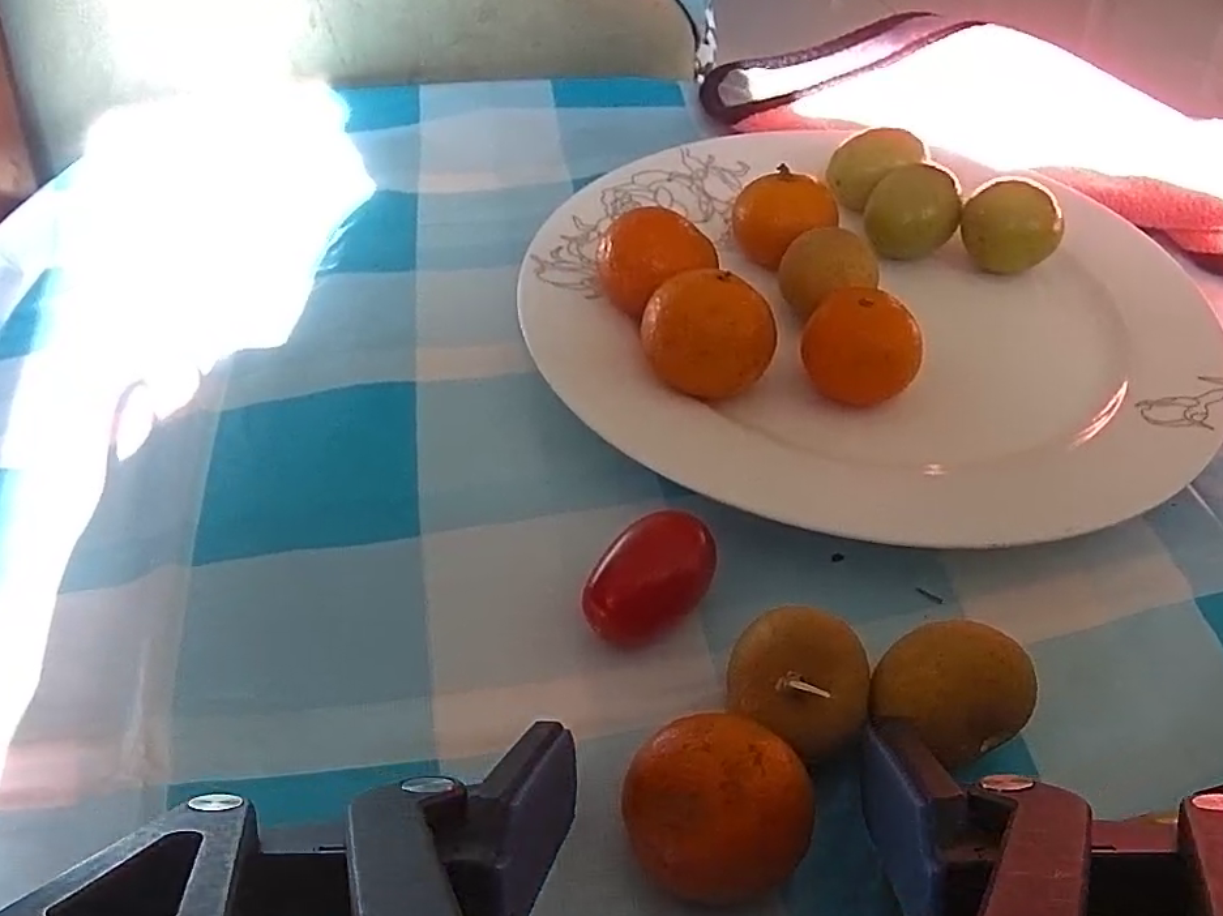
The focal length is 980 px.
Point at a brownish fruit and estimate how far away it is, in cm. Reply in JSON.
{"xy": [958, 680], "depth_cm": 16.7}
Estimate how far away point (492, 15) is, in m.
0.367
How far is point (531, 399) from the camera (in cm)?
24.5
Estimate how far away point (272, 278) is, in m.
0.282
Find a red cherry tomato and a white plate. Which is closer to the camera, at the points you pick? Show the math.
Red cherry tomato: at (654, 574), depth ≈ 19.0 cm
White plate: at (1067, 398), depth ≈ 24.8 cm
Compare the depths: 19.0 < 24.8
Answer: red cherry tomato
